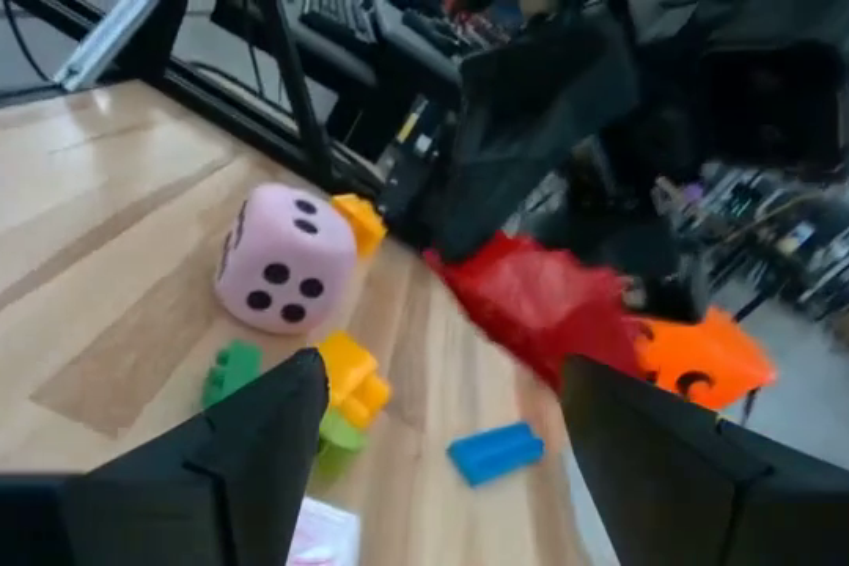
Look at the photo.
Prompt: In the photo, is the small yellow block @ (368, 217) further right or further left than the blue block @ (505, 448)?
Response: left

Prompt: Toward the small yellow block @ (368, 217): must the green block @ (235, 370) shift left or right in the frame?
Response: right

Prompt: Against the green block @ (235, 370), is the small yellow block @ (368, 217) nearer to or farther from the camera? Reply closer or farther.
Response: farther

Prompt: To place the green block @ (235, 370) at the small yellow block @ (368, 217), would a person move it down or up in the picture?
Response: up

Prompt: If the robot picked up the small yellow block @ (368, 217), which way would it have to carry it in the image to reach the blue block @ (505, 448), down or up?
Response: down

